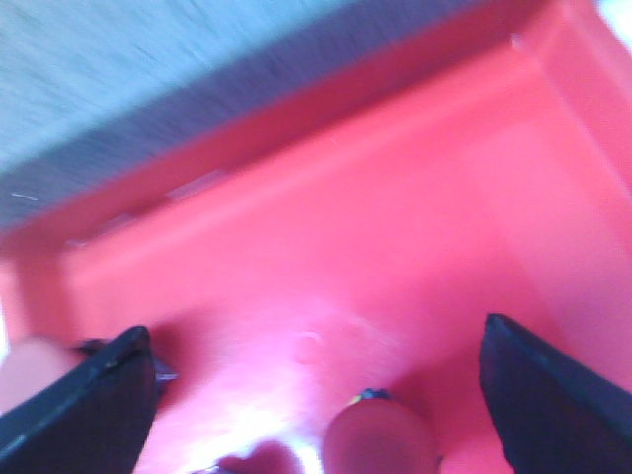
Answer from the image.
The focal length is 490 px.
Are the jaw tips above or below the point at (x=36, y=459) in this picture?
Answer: Above.
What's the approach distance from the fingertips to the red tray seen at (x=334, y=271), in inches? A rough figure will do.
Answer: 5 inches.
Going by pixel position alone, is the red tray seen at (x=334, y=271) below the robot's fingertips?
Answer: No.
